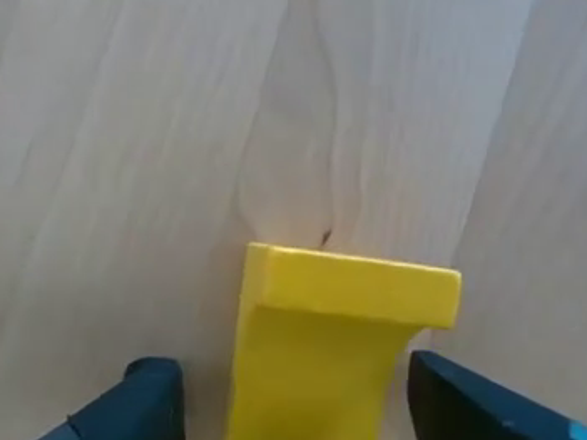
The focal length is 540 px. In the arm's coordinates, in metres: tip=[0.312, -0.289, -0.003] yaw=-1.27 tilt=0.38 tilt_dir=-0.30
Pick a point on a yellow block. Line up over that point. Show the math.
Yellow block: pixel (321, 397)
Spot straight below the gripper: (288, 379)
Offset right in the image ≈ 0.001 m
Offset up in the image ≈ 0.000 m
Image right, in the arm's axes = (cos(yaw), sin(yaw)) = (cos(-1.27), sin(-1.27)) = (0.296, -0.955)
Image up, in the arm's axes = (-sin(yaw), cos(yaw)) = (0.955, 0.296)
Move = offset right · image right + offset up · image up = 0.001 · (0.296, -0.955) + 0.000 · (0.955, 0.296) = (0.000, -0.001) m
Goal = tip + move = (0.312, -0.289) + (0.000, -0.001) = (0.312, -0.290) m
Distance to move = √(0.000² + (-0.001)²) = 0.001 m
Lined up already (within 0.02 m)? 0.001 < 0.02, so yes
